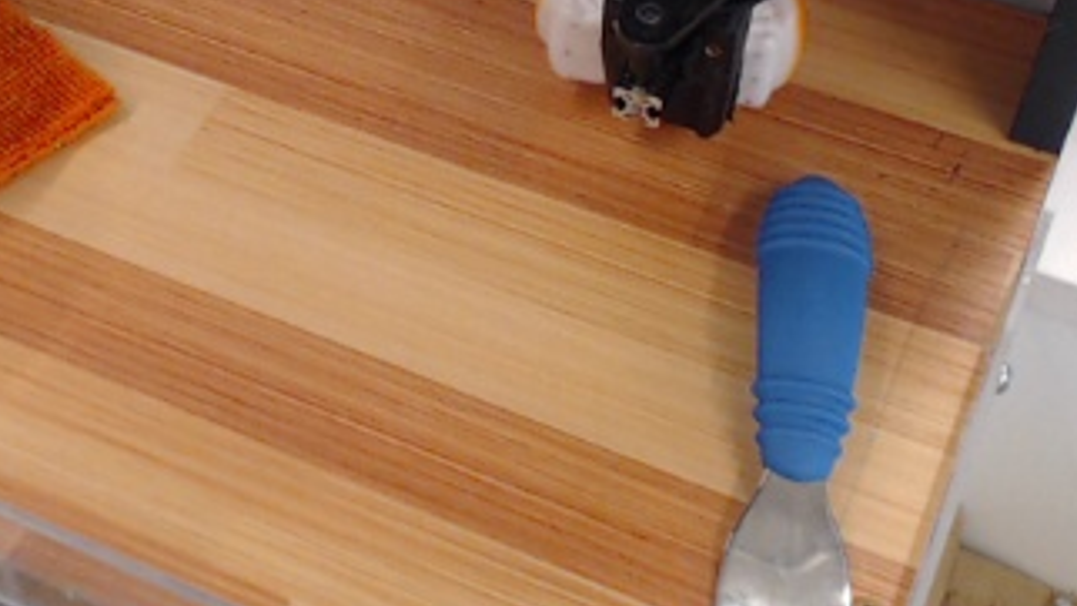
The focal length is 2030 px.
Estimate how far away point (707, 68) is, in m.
0.428
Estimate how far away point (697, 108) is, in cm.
45.7
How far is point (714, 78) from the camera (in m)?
0.430
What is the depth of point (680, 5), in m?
0.404
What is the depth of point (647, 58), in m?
0.412
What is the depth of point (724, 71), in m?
0.428
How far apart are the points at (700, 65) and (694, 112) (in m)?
0.032
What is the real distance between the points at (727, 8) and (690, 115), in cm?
4.6
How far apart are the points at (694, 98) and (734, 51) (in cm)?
3.2
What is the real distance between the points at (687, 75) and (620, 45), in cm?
1.5
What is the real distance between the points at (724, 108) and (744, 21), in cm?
2.6
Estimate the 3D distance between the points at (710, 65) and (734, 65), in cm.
0.6
